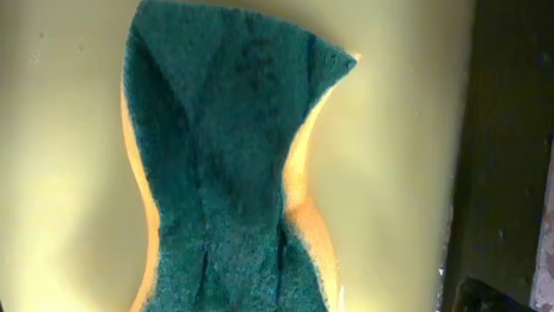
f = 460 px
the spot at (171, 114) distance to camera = 0.12 m
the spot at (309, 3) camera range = 0.15 m
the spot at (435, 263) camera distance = 0.17 m
